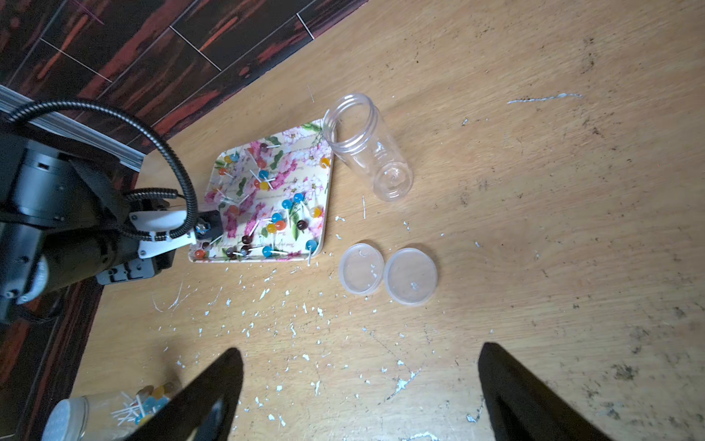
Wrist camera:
To come at the lid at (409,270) from its side facing the gripper, should you approach it from its left or right, in the camera's view?
left
Compared with the lid, does the jar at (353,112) have more room between it and the photo's bottom edge?
yes
